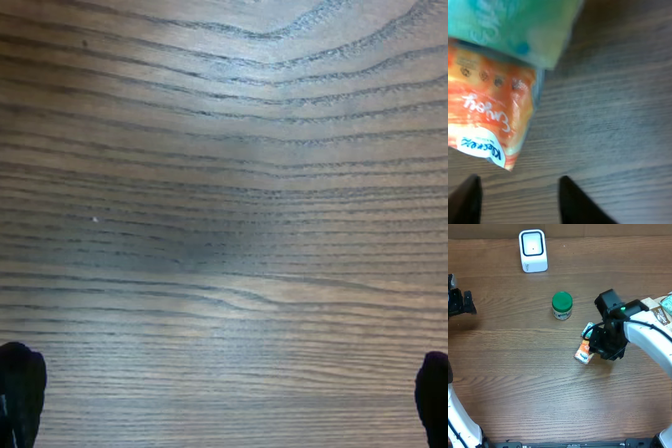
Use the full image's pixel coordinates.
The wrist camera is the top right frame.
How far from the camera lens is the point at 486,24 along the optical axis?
79mm

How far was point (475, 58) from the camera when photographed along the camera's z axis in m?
0.090

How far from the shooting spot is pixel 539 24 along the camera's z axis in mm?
81

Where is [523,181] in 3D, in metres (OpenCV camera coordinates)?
(-0.033, 0.062, 0.179)

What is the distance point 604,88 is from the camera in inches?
4.91

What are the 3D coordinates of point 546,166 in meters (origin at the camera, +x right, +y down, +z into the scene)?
(-0.011, 0.044, 0.165)

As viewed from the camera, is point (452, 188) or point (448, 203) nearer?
point (448, 203)

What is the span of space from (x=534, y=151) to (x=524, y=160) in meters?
0.014

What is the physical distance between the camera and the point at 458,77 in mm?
96

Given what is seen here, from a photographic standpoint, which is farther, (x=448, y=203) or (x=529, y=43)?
(x=529, y=43)

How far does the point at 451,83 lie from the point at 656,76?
0.363 feet

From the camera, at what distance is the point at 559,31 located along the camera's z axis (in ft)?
0.274

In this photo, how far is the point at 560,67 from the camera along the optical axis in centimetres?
12.0

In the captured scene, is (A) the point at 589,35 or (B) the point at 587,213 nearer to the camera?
(B) the point at 587,213

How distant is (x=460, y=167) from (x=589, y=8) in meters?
0.167

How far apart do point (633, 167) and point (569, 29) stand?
115mm

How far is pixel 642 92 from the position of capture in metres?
0.125
